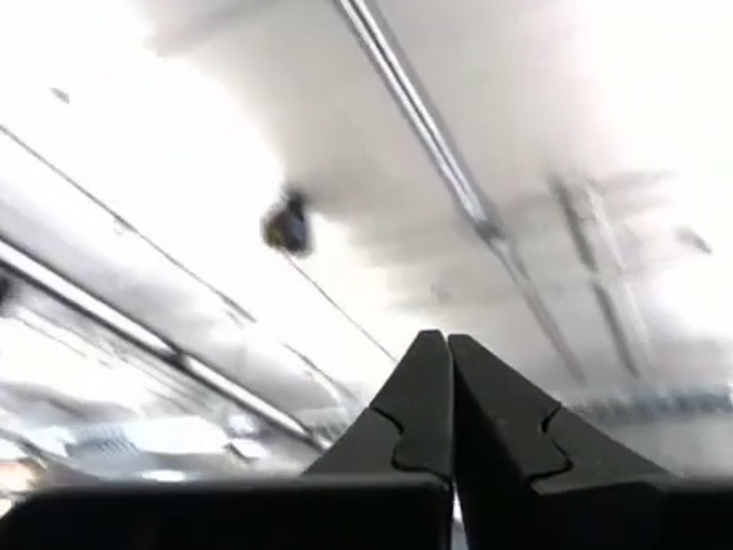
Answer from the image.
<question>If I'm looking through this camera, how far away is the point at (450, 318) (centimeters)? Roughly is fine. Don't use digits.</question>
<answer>three hundred seventy-five centimetres</answer>
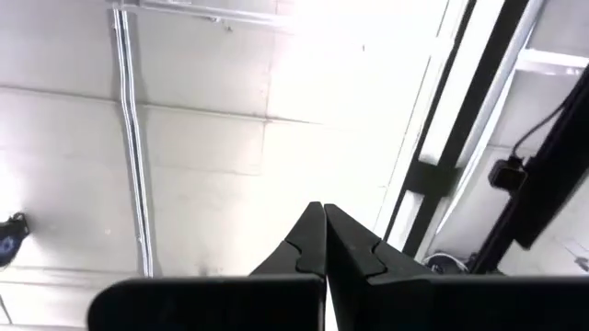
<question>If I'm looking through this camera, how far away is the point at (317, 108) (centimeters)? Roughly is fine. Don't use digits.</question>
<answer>one hundred sixty-seven centimetres</answer>
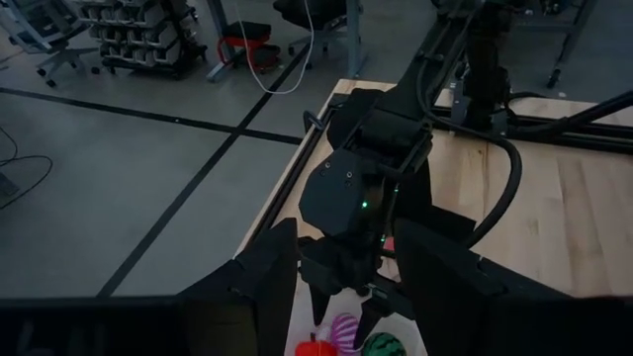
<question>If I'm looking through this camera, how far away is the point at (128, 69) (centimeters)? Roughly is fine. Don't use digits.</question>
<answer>three hundred twenty-nine centimetres</answer>
